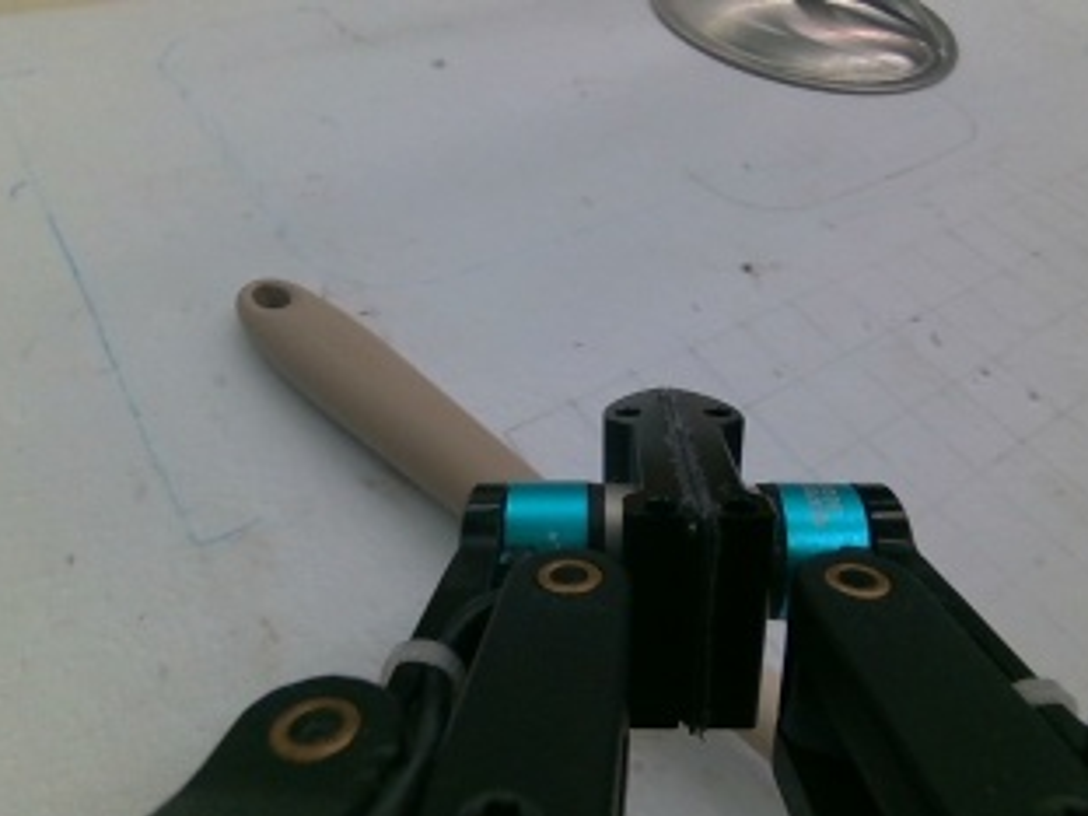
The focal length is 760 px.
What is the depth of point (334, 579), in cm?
15.7
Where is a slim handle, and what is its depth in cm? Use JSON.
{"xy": [330, 358], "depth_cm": 17.9}
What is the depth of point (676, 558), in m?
0.08
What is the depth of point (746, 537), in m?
0.08
